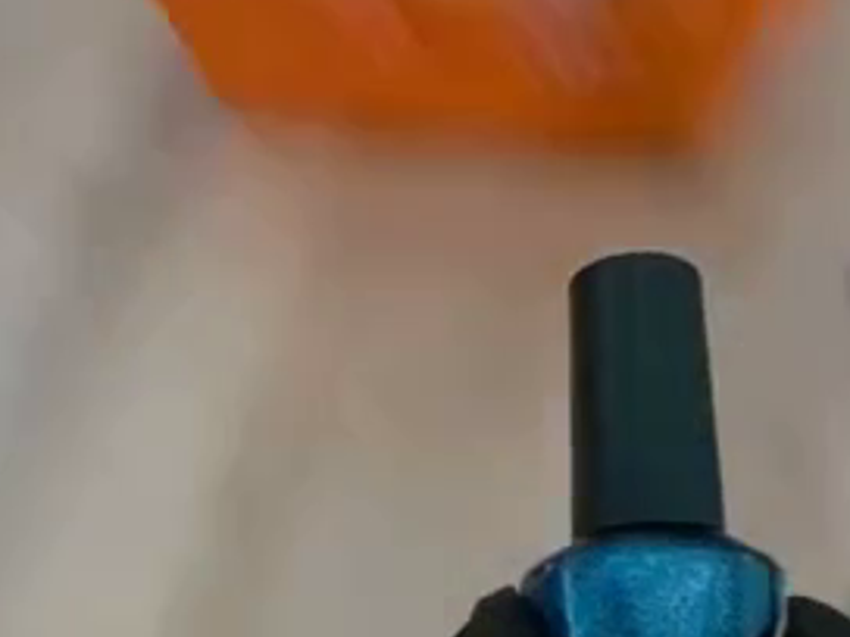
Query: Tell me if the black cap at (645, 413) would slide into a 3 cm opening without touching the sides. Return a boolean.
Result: true
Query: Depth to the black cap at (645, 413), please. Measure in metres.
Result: The camera is 0.101 m from the black cap at (645, 413).
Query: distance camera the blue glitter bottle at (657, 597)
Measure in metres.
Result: The blue glitter bottle at (657, 597) sits about 0.092 m away.
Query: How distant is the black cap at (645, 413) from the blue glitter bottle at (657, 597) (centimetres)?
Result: They're about 1.9 cm apart.
